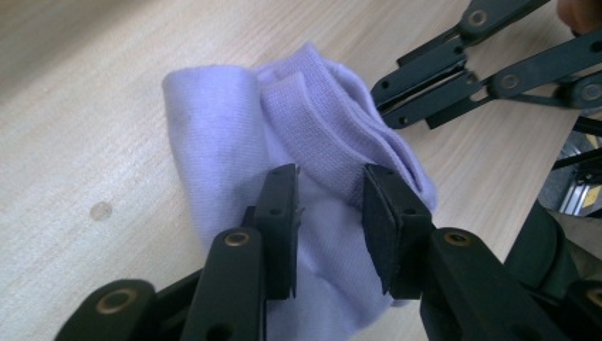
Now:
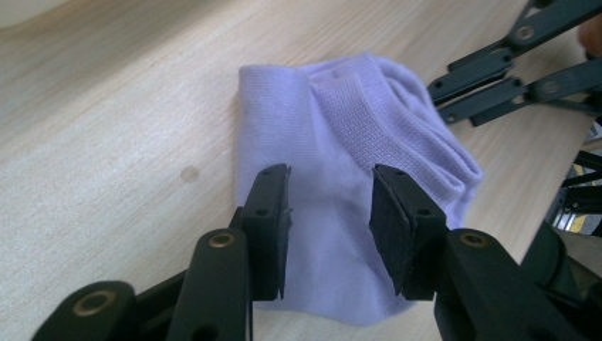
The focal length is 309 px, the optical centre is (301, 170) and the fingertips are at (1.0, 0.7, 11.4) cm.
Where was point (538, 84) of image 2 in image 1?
[496, 78]
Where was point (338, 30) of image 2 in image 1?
[273, 28]
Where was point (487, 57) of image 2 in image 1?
[439, 49]
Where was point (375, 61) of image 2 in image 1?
[317, 56]
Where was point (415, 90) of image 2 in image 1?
[357, 93]
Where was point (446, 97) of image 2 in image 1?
[393, 99]
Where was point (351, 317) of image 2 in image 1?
out of view
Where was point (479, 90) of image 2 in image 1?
[430, 88]
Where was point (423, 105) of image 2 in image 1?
[366, 111]
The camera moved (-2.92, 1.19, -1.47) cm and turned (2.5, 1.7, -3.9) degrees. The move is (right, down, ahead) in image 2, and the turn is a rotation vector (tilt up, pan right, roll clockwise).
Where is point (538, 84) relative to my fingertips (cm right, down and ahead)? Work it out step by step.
Same point in image 1: (496, 78)
Lens distortion: small
Without the rotation = (496, 78) rotated by (-2.5, -1.7, 3.9) degrees = (487, 107)
Disparity in x = 487 - 538 = -51 px
Pixels from centre = 487 - 301 = 186 px
Depth = (focal length · move right - pixels from centre · move ahead) / disparity = (309 · (-2.92) - 186 · (-1.47)) / (-51) = (-902.28 - (-273.42)) / (-51) = -628.86 / (-51) = 12.3 cm
Right of the camera ≈ 9.6 cm
Down from the camera ≈ -3.5 cm
Offset = (right, down, depth) - fingertips = (9.6, -3.5, 12.3) - (1.0, 0.7, 11.4) = (8.6, -4.2, 0.9) cm
Would closing now pinch that exact spot? no
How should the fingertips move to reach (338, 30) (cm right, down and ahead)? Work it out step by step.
Same point in image 1: (273, 28)
Lens distortion: small
Without the rotation = (273, 28) rotated by (-2.5, -1.7, 3.9) degrees = (273, 42)
Disparity in x = 273 - 338 = -65 px
Pixels from centre = 273 - 301 = -28 px
Depth = (focal length · move right - pixels from centre · move ahead) / disparity = (309 · (-2.92) - (-28) · (-1.47)) / (-65) = (-902.28 - 41.16) / (-65) = -943.44 / (-65) = 14.5 cm
Right of the camera = (x - centre x) · depth / focal length = (338 - 301) · 14.5 / 309 = 1.7 cm
Down from the camera = (y - centre y) · depth / focal length = (30 - 170) · 14.5 / 309 = -6.6 cm
Offset = (right, down, depth) - fingertips = (1.7, -6.6, 14.5) - (1.0, 0.7, 11.4) = (0.7, -7.3, 3.1) cm
Would closing now pinch that exact spot? no
